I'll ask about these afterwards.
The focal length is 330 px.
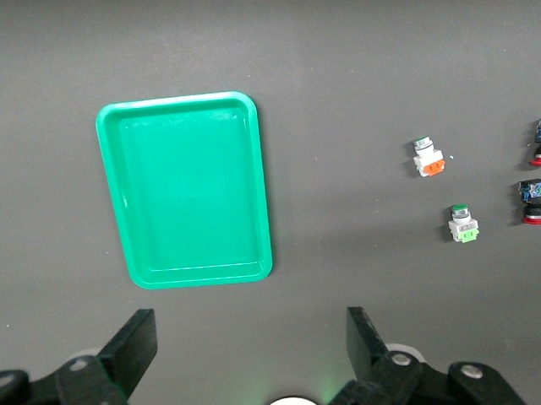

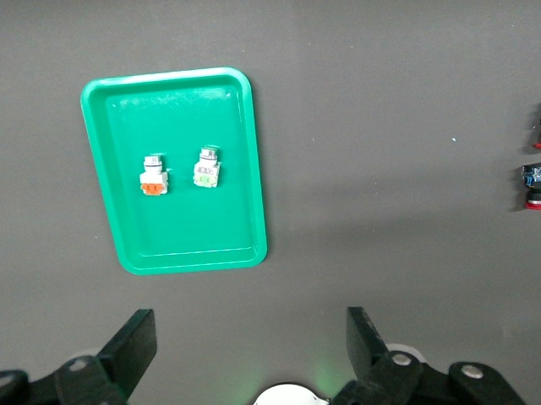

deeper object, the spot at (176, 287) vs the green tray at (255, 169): The spot at (176, 287)
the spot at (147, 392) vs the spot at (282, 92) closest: The spot at (282, 92)
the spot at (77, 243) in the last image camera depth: 59.7 centimeters
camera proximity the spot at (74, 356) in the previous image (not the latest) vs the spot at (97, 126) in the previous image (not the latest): The spot at (97, 126) in the previous image (not the latest)
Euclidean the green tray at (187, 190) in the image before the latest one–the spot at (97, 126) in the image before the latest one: 17.5 centimeters
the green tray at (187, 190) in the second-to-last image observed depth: 58.3 centimeters
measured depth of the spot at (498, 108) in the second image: 52.7 centimeters
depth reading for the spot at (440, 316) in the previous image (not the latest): 64.3 centimeters
